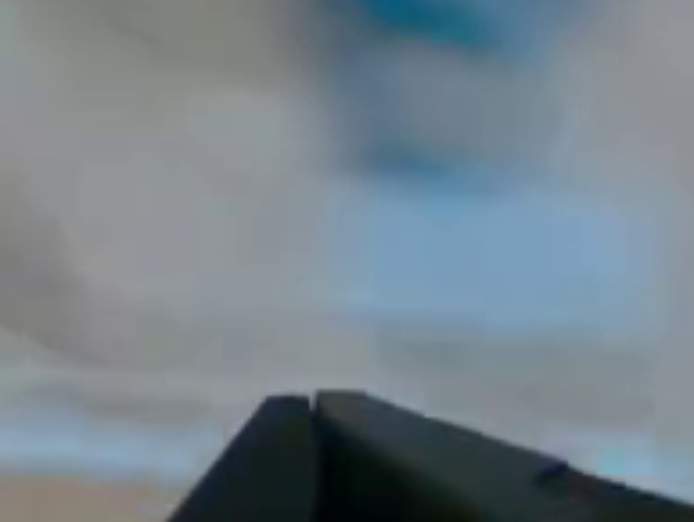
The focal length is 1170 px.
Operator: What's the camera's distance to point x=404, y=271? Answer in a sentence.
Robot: The depth is 16.8 cm.
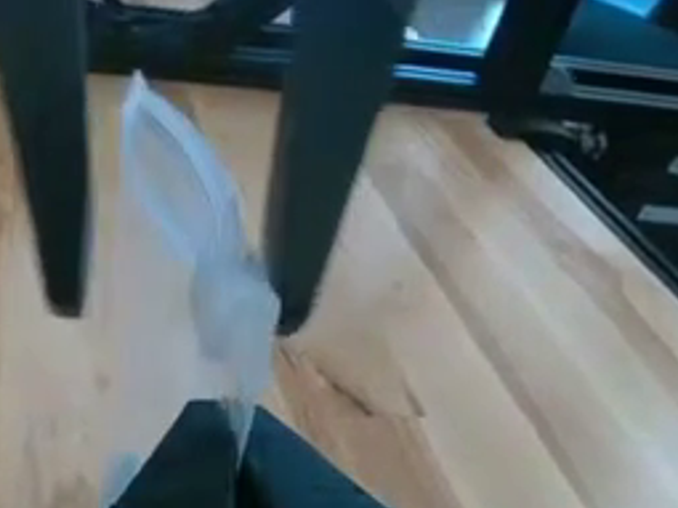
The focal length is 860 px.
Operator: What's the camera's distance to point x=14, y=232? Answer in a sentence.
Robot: The depth is 36.4 cm.
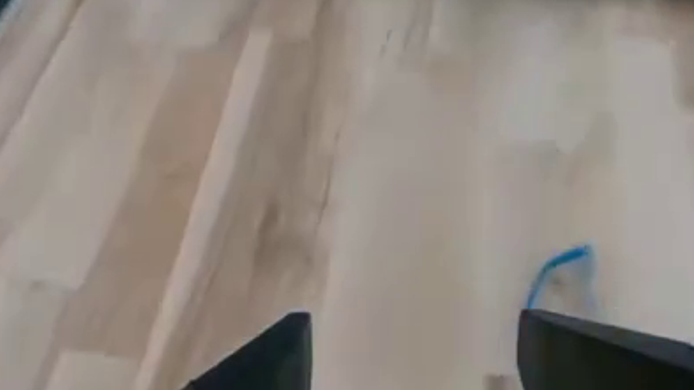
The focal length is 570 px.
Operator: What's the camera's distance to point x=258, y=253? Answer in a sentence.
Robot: The depth is 33.6 cm.
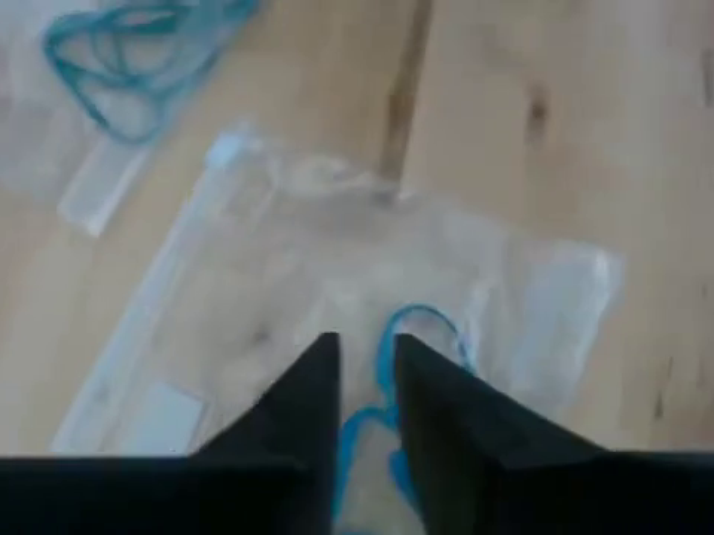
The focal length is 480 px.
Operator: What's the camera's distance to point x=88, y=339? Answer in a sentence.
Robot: The depth is 16.9 cm.
